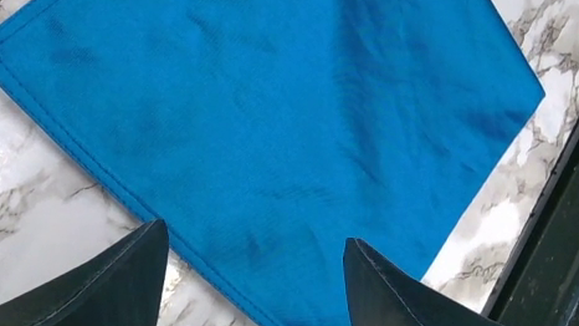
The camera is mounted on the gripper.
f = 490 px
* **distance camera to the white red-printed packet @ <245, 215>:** White red-printed packet not visible
